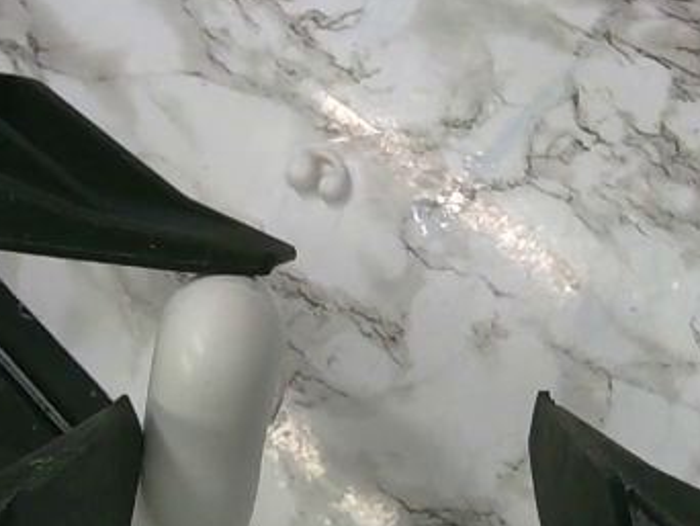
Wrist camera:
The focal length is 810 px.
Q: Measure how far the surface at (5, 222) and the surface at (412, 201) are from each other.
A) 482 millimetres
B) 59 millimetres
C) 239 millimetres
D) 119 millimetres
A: C) 239 millimetres
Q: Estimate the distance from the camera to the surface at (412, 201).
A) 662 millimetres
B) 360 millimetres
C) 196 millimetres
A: B) 360 millimetres
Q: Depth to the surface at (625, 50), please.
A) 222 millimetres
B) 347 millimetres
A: B) 347 millimetres
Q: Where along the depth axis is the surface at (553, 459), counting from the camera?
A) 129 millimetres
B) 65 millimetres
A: A) 129 millimetres
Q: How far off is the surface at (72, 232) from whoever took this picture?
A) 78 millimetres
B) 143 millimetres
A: B) 143 millimetres
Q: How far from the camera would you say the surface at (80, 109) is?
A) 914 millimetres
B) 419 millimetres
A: B) 419 millimetres
